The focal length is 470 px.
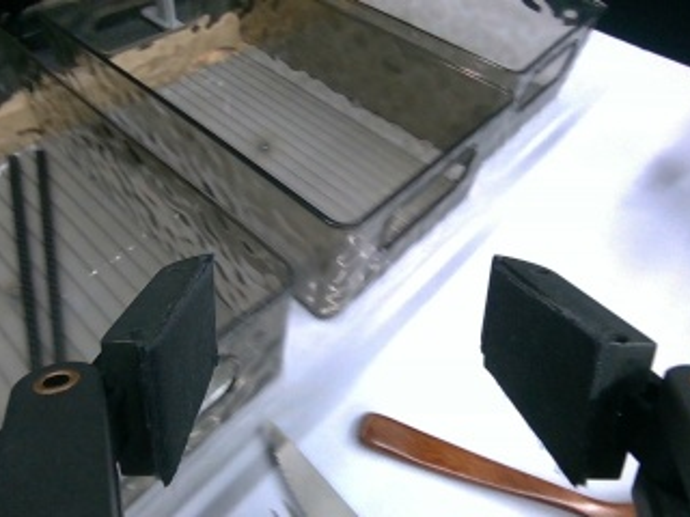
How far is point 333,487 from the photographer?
0.200 m

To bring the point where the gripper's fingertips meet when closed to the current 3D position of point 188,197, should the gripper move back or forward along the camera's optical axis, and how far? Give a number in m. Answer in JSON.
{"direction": "forward", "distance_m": 0.091}

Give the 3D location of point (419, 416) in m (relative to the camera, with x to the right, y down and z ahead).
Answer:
(0.035, 0.076, 0.228)

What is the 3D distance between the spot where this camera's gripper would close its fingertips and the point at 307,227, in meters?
0.096

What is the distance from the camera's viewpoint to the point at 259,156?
326mm

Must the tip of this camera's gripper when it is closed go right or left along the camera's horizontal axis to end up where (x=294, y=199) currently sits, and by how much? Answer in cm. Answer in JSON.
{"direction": "left", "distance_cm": 2.3}

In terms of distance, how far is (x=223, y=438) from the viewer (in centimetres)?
20.8

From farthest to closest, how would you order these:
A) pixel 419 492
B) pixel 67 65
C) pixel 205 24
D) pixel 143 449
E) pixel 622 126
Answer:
pixel 622 126 > pixel 205 24 > pixel 67 65 > pixel 419 492 > pixel 143 449

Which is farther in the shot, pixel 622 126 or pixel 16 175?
pixel 622 126

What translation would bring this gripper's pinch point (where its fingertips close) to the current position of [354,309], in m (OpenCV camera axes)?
(0.004, 0.021, 0.147)

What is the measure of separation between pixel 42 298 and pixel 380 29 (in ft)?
0.859

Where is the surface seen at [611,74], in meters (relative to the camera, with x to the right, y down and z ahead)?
(0.249, -0.174, 0.457)

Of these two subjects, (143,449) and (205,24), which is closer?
(143,449)

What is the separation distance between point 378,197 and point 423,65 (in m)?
0.087

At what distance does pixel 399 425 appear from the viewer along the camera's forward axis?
217mm

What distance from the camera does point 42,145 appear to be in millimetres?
303

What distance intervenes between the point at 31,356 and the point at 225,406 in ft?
0.341

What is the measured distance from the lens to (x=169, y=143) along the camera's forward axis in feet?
0.827

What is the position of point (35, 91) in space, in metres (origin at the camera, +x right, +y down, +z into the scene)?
(-0.191, -0.103, 0.274)

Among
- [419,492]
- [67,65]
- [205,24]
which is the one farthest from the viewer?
[205,24]

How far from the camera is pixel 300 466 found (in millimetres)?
201

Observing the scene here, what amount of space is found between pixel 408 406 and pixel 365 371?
27 millimetres

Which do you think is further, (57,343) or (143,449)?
(57,343)

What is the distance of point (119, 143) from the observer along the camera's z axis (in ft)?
0.738

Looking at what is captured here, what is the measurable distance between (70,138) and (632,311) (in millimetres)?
355

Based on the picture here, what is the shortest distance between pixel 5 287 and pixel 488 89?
29.3cm

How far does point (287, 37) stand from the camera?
14.41 inches
